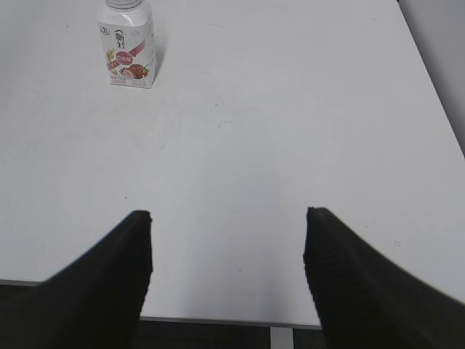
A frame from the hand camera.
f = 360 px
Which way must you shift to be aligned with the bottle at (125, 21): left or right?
left

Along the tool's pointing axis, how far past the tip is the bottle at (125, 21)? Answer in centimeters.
32.2

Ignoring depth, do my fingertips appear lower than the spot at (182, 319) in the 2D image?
no

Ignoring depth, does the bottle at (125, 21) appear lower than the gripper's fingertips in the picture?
no

